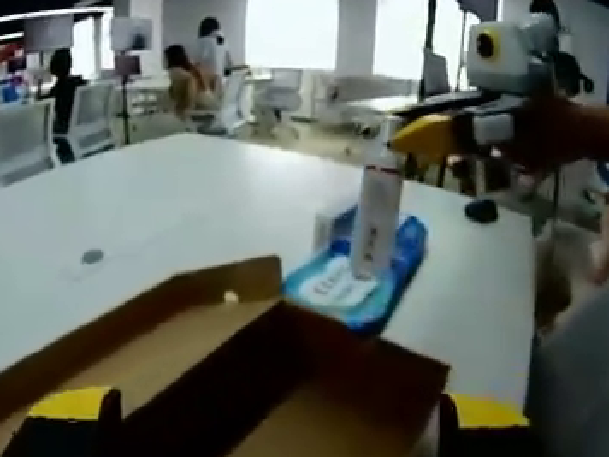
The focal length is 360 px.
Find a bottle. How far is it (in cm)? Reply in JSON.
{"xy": [382, 183], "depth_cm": 25.2}
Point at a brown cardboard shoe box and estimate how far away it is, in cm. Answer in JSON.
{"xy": [274, 423], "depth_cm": 28.4}
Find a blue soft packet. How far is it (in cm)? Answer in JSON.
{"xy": [324, 283], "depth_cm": 42.3}
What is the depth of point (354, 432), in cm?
27.5
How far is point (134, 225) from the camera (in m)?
0.617
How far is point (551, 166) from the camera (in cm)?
26.6
